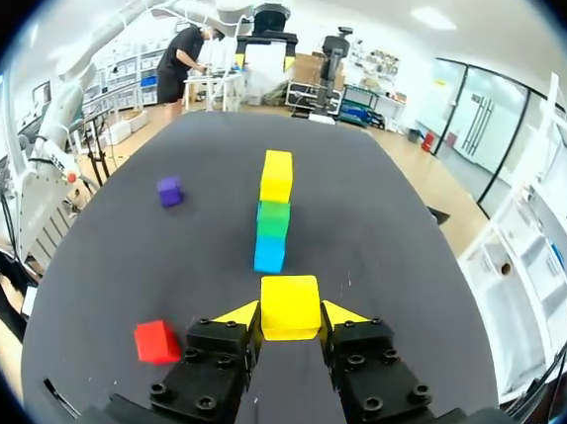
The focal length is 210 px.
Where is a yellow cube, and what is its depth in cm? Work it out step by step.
Pixel: (290, 305)
Opposite edges: (261, 308), (320, 308)
Span in pixels = 320 - 261 = 59 px
Actual span: about 3.1 cm
Depth = focal length * actual span / span in pixels = 210 * 3.1 / 59 = 11.0 cm
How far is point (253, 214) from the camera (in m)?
0.283
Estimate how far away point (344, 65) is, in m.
2.812
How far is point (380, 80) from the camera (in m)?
2.907
